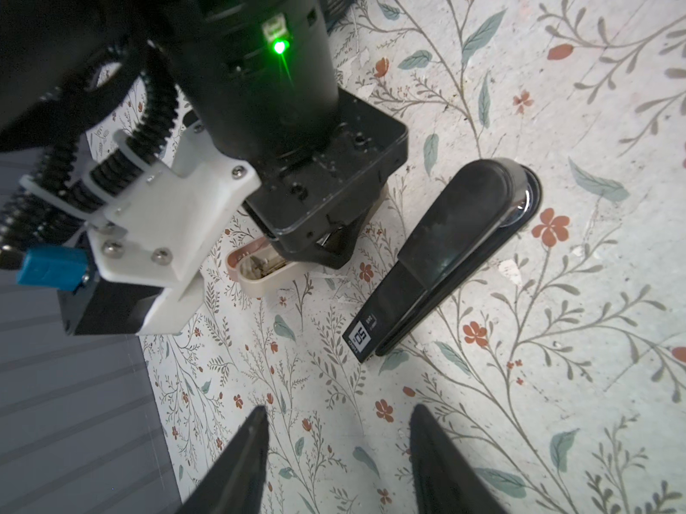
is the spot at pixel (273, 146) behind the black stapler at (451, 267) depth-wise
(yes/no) No.
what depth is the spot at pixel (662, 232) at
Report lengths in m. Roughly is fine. Roughly 0.14 meters.
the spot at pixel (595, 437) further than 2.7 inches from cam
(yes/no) Yes.
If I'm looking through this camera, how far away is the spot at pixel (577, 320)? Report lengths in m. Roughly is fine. Roughly 0.16 meters.
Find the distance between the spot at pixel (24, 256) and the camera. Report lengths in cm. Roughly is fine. Roughly 9 centimeters.
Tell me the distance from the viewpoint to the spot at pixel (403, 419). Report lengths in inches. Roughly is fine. Roughly 9 inches.
